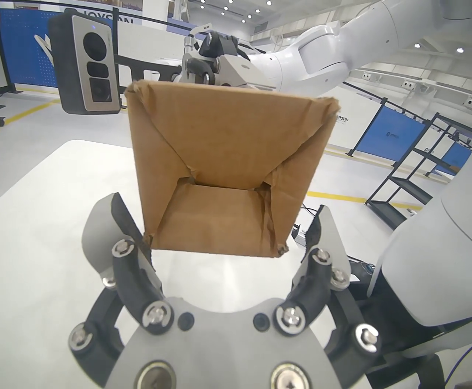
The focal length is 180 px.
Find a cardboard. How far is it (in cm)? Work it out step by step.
Position in the image: (226, 162)
Edges: (135, 163), (311, 177)
Size in pixels = sqrt((311 - 135)^2 + (177 - 163)^2) = 177 px
Real size ≈ 7.6 cm
Distance from the camera = focal length * real size / size in pixels = 180 * 7.6 / 177 = 7.7 cm
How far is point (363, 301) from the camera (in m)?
0.599
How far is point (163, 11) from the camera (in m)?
2.924
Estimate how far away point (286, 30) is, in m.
4.716
